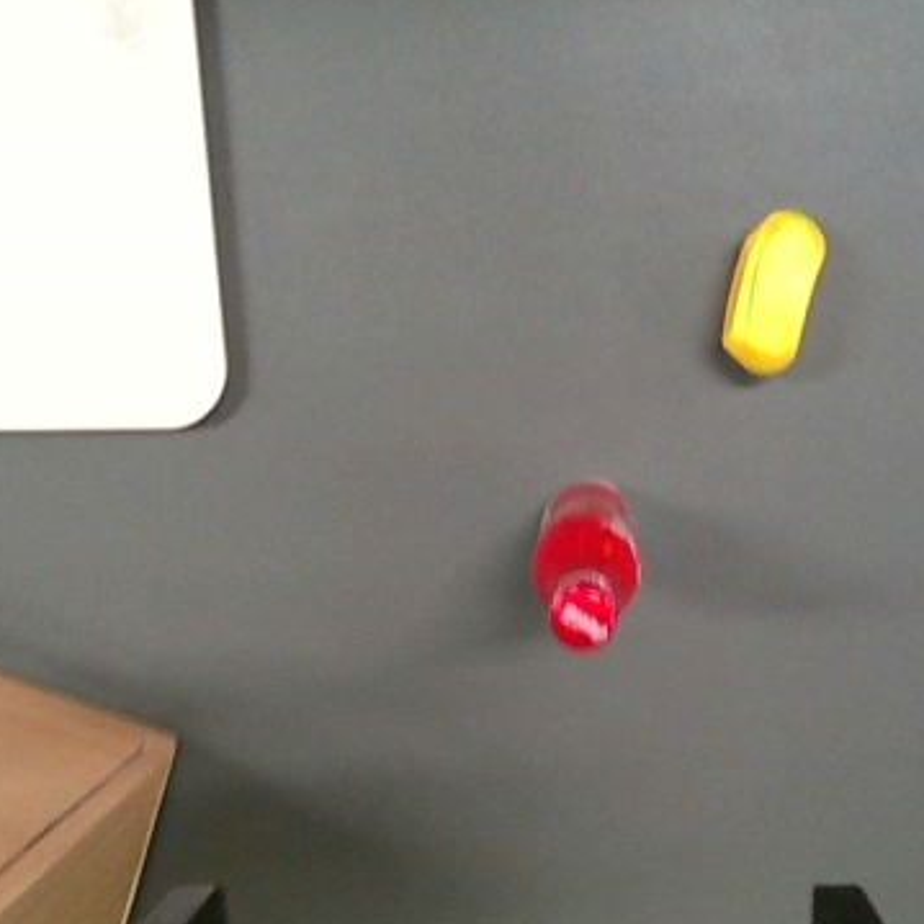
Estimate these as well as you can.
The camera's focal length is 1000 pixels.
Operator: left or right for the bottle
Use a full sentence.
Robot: With the gripper as reference, the bottle sits to the right.
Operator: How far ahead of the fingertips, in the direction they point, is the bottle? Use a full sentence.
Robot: The forward distance from the fingertips along the approach axis to the bottle is 268 mm.
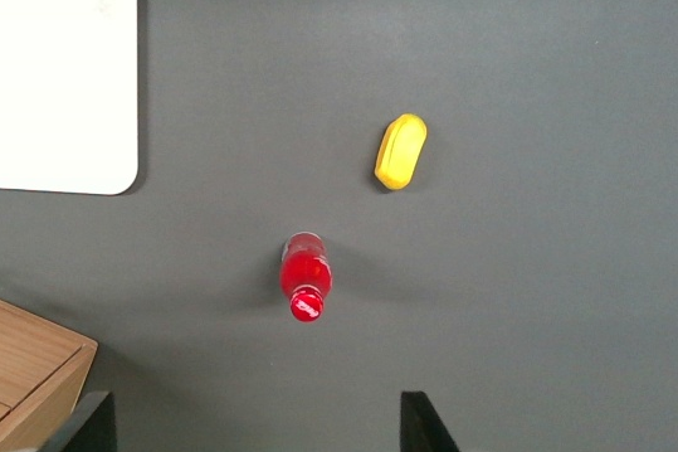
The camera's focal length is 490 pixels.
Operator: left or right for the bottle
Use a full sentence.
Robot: With the gripper as reference, the bottle sits to the right.
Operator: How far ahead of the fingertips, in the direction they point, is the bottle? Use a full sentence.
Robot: The forward distance from the fingertips along the approach axis to the bottle is 287 mm.
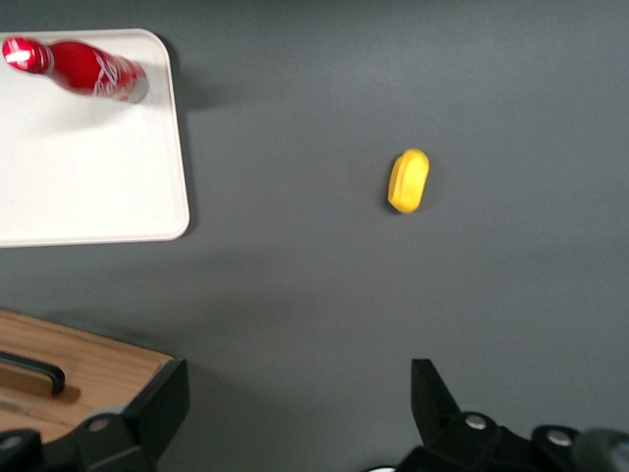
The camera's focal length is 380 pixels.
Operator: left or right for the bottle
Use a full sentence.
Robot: With the gripper as reference, the bottle sits to the left.
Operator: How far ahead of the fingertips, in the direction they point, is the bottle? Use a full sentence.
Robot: The forward distance from the fingertips along the approach axis to the bottle is 224 mm.
